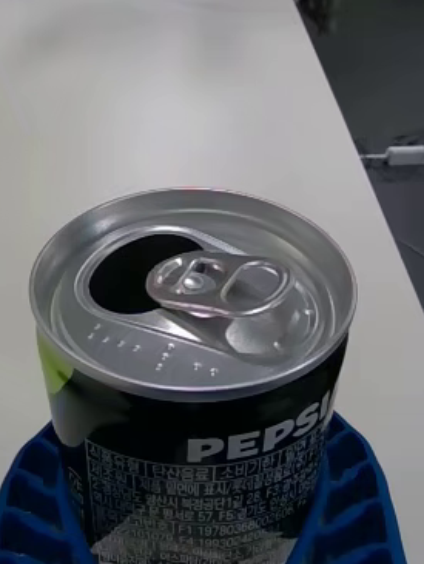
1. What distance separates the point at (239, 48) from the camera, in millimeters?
Approximately 504 millimeters
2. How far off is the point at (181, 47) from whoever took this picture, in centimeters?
Approximately 49.7 centimeters
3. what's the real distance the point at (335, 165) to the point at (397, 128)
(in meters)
Approximately 2.079 meters
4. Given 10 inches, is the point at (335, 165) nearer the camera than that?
No
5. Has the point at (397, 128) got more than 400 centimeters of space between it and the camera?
No
